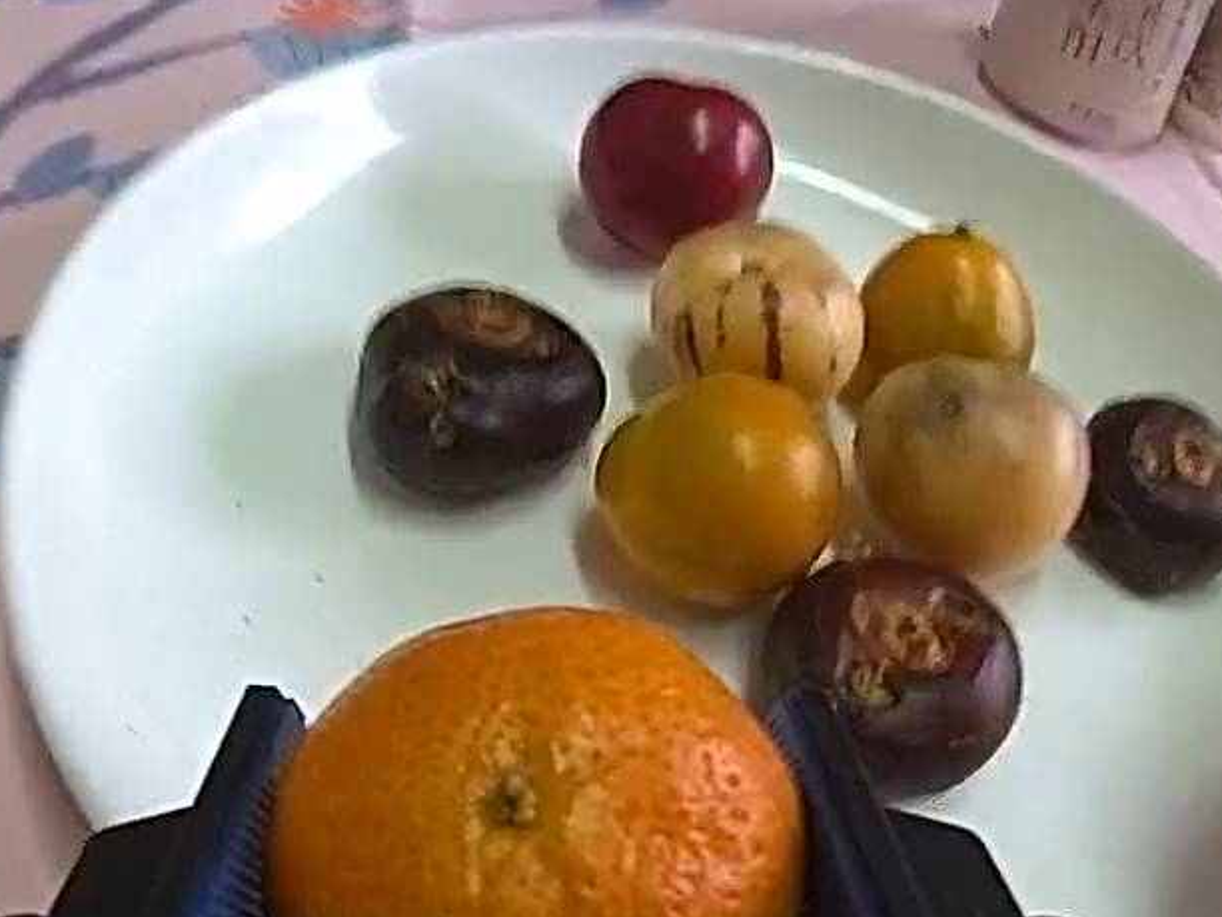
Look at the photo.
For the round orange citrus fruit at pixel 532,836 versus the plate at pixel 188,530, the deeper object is the plate.
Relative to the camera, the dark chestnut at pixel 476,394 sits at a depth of 20.2 centimetres.
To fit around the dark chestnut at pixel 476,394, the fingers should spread 4.3 centimetres.
